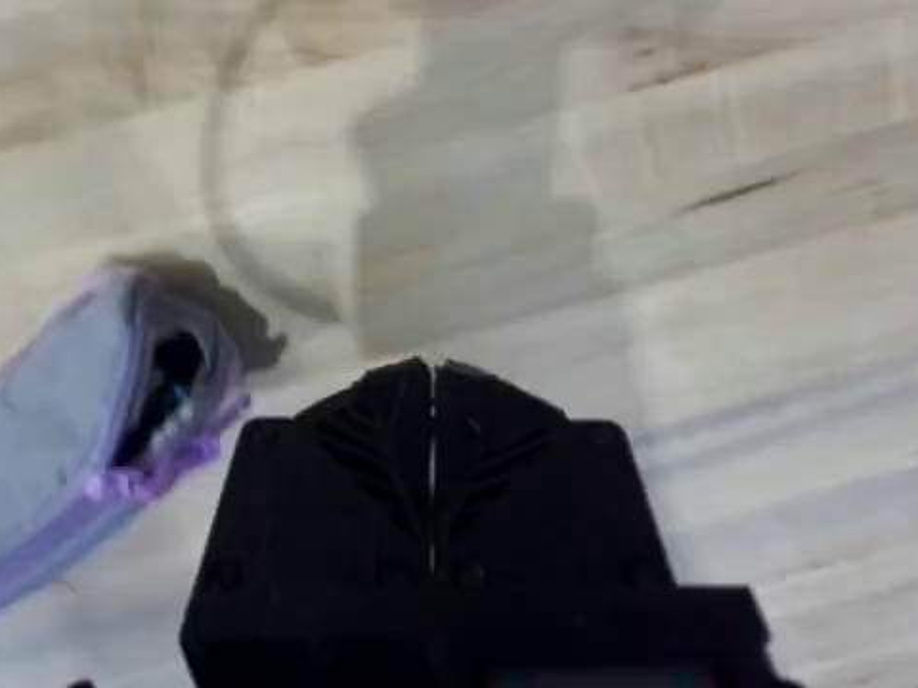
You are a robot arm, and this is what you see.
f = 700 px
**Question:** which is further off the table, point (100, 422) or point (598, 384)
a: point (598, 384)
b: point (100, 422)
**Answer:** b

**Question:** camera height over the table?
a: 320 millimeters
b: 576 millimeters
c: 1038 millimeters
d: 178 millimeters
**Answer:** a

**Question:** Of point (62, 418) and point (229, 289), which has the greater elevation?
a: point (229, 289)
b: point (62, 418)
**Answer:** b

